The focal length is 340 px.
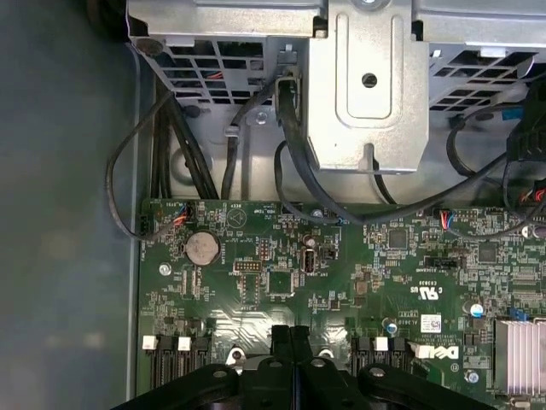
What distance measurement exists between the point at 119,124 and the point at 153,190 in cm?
5.1

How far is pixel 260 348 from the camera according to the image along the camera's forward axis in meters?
0.210

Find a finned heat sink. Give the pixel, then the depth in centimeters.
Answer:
(520, 354), 20.3 centimeters

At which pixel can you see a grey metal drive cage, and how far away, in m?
(368,85), 0.134 m

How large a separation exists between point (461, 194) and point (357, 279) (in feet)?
0.302

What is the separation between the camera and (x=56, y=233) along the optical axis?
12.9cm

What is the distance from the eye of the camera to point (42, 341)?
0.399ft

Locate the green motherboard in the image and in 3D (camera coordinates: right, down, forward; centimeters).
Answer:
(281,257), at (0.7, 3.0, 21.3)

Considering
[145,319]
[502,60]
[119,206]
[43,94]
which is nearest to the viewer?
[43,94]

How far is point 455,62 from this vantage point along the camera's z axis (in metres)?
0.154

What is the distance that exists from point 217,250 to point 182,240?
25mm

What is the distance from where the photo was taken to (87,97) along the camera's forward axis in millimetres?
150

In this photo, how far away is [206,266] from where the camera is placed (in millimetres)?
212

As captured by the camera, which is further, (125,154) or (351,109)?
(125,154)

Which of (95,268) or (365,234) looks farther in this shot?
(365,234)

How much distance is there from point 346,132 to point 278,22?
2.06 inches

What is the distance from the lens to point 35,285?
116mm

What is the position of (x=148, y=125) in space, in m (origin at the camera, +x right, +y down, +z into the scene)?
(-0.079, -0.054, 0.218)

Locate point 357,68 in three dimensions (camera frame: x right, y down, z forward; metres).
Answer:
(0.034, -0.055, 0.133)

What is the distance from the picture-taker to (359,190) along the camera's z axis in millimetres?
228

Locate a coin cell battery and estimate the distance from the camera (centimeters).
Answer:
[202,246], 20.6 centimeters
